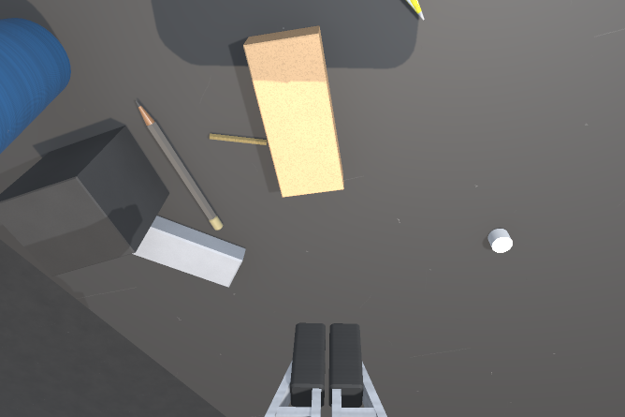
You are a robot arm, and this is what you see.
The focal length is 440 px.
Question: What's the remaining forward stroke to point (571, 270)? A rough figure will do. Tell me briefly.
Answer: 21 cm forward.

Question: how far till the fingertips are even with the driver bit
A rough figure will do. Tell me briefly.
Answer: Around 20 cm forward.

Question: What's the lateral misalignment of the driver bit relative to the jaws? A rough figure will do. Answer in a sentence.
Answer: It comes to 7 cm left.

Question: Along the approach direction, how far must the gripper still advance to reach the pencil @ (180, 168)? A rough figure will do. Tell me briefly.
Answer: 20 cm or so.

Question: The block @ (191, 251): how far in front of the fingers, along the direction the hand points? A rough figure will do. Answer in a sentence.
Answer: The block @ (191, 251) is 19 cm ahead.

